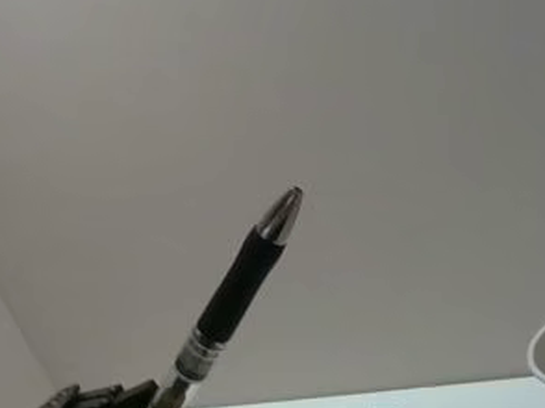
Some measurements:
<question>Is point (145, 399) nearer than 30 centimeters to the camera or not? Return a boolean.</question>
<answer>True</answer>
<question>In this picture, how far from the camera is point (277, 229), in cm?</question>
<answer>20.6 centimeters.</answer>
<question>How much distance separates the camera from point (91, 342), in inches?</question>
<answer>34.0 inches.</answer>
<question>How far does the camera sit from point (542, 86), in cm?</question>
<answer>46.2 centimeters.</answer>
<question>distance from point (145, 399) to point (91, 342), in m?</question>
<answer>0.644 meters.</answer>
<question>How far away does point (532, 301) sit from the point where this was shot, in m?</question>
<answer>0.528 meters.</answer>
